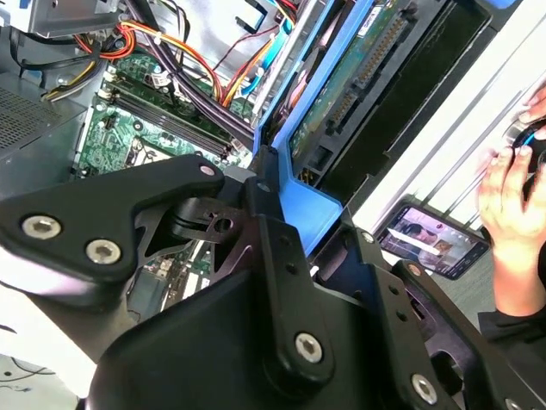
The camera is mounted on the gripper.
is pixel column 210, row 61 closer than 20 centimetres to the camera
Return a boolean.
false
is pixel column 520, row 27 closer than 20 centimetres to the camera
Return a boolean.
false
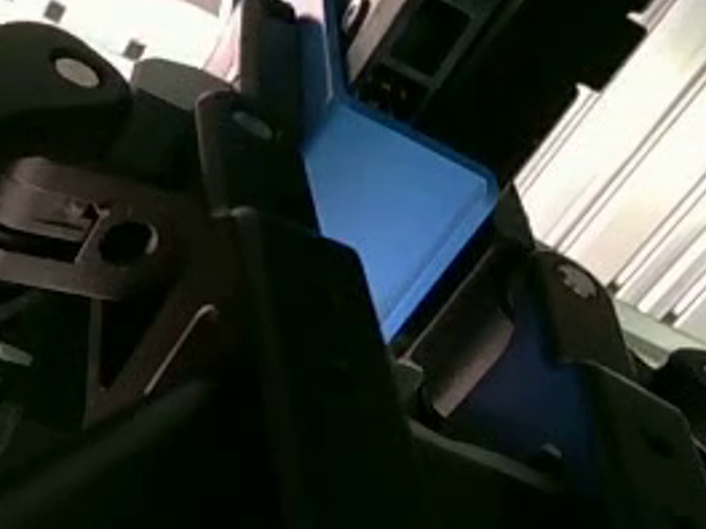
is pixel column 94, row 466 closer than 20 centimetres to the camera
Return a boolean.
true
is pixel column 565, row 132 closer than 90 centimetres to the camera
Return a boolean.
true
